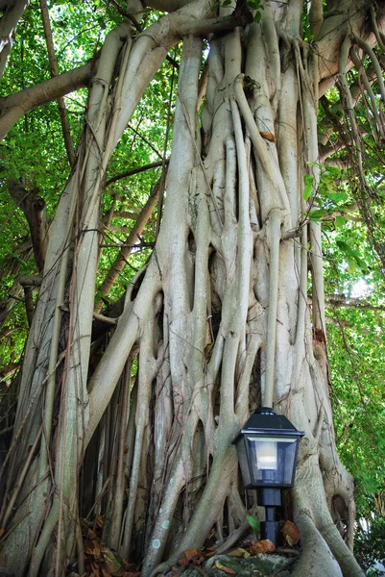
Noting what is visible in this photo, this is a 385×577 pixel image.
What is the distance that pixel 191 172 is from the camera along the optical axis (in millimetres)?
3510

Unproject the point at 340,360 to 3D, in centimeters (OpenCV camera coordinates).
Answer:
(156, 75, 586)

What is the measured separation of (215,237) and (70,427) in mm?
1327

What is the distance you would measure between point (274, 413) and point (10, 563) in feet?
4.26

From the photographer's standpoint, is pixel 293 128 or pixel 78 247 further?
pixel 293 128

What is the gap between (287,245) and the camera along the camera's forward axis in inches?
126

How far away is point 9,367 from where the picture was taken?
22.2ft

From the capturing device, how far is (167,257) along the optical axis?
3.24 metres

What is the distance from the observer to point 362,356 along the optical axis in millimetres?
6719

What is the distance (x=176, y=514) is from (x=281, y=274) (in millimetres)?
1383

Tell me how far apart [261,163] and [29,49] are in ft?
13.8

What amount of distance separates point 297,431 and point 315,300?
1.25 metres

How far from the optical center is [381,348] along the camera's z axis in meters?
6.62

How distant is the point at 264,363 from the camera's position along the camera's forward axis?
2.85 m

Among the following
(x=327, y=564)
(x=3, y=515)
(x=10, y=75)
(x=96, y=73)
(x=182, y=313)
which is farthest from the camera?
(x=10, y=75)

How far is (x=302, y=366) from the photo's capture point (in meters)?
2.88

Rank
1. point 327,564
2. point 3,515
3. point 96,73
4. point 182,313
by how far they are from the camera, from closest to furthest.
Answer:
point 327,564 → point 3,515 → point 182,313 → point 96,73

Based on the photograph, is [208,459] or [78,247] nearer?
[208,459]

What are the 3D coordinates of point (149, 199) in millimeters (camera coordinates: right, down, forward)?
(-437, -897, 5617)

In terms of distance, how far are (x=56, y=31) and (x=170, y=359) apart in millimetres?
5624

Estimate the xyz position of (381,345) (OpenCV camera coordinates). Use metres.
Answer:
(2.27, 0.69, 6.68)

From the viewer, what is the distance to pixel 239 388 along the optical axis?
2732mm

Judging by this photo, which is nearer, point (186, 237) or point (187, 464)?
point (187, 464)
